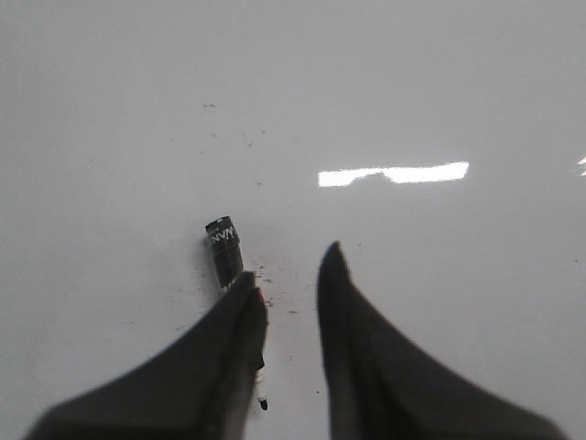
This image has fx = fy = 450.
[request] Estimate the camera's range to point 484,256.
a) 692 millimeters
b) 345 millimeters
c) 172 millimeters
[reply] b
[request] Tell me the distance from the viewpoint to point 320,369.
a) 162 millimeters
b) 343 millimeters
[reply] b
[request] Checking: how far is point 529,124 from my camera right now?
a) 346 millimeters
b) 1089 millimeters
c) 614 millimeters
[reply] a
